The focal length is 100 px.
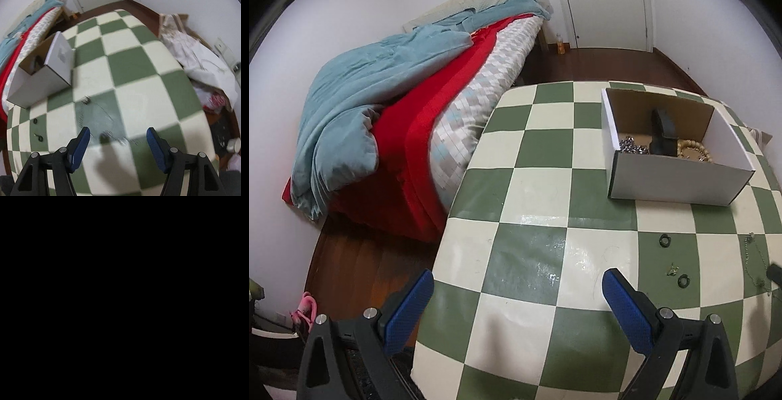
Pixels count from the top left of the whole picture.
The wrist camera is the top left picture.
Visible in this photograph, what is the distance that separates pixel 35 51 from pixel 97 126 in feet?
0.829

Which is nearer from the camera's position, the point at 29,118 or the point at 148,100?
the point at 148,100

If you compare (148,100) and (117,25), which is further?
(117,25)

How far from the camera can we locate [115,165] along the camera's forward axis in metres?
0.121

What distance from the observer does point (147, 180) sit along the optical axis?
0.340 feet

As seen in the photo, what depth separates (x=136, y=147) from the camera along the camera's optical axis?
0.410 ft

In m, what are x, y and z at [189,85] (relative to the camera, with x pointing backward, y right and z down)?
(-0.142, 0.111, -0.022)

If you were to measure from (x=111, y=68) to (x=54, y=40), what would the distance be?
0.130 meters

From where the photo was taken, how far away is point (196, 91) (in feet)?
1.529

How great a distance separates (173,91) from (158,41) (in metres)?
0.120

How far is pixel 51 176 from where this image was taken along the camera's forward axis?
0.123 meters

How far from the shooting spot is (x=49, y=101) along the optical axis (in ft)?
0.608

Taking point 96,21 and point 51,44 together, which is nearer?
point 51,44

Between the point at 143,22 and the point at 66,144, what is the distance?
1.299 m

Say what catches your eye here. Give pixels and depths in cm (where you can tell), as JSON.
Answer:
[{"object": "white bag", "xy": [198, 57], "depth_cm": 41.2}, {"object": "green-and-cream checked table", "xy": [135, 91], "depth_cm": 15.5}, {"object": "open white cardboard box", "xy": [39, 83], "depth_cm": 14.7}, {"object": "thin silver chain", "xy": [94, 108]}]

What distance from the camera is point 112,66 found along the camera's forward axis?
0.599 ft

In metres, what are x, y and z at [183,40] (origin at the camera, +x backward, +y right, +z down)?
(-0.491, 0.389, -0.362)

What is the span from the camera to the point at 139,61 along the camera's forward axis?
0.176 metres
